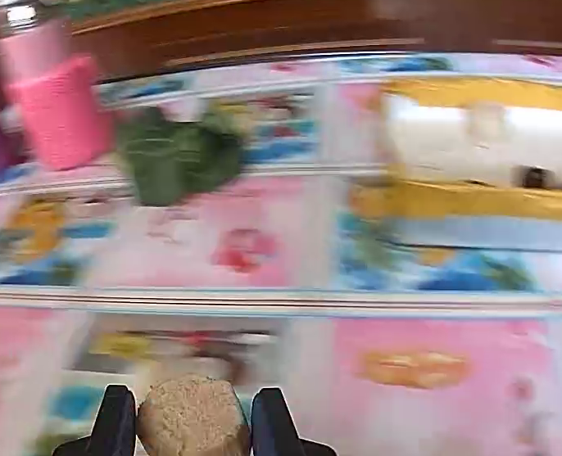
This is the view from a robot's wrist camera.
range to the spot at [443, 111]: 43 centimetres
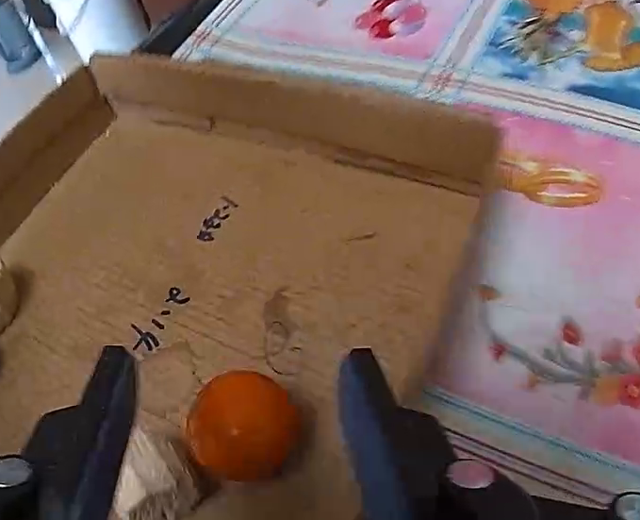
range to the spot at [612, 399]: 16 centimetres
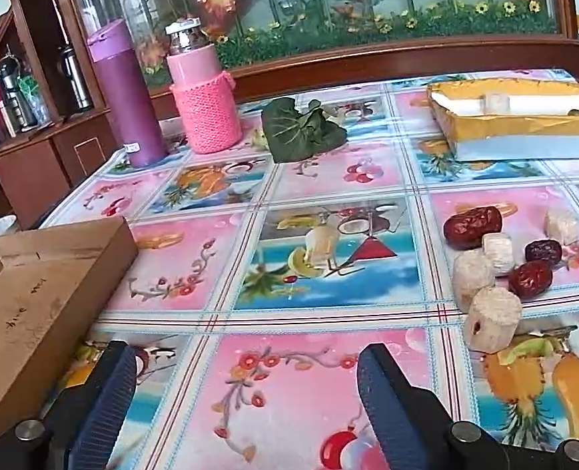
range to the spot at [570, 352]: 18 centimetres
